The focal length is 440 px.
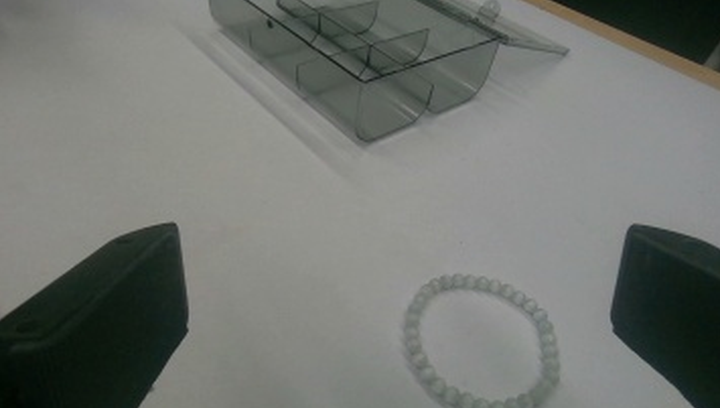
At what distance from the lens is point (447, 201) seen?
0.241m

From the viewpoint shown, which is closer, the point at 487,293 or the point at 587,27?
the point at 487,293

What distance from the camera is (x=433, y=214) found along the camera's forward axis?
233mm

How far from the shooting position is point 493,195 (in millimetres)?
250

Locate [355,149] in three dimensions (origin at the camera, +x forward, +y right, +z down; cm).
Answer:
(26.4, -0.3, -3.3)

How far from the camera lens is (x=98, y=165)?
228mm

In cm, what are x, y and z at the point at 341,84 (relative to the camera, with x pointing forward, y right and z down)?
(24.6, -1.0, -6.7)

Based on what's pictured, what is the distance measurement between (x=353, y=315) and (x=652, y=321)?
120mm

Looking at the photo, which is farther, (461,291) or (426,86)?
(426,86)

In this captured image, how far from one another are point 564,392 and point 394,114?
0.171 meters

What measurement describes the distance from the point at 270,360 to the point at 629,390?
14.3 centimetres

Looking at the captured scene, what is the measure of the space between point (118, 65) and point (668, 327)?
332 millimetres

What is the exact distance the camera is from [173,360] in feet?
0.527

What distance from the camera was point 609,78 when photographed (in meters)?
0.373

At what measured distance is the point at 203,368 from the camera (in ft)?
0.526

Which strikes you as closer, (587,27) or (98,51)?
(98,51)

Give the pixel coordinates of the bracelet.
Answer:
(481, 346)

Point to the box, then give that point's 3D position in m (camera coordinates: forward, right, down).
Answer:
(355, 51), at (0.325, -0.003, -0.112)

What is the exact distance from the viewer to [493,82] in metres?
0.345
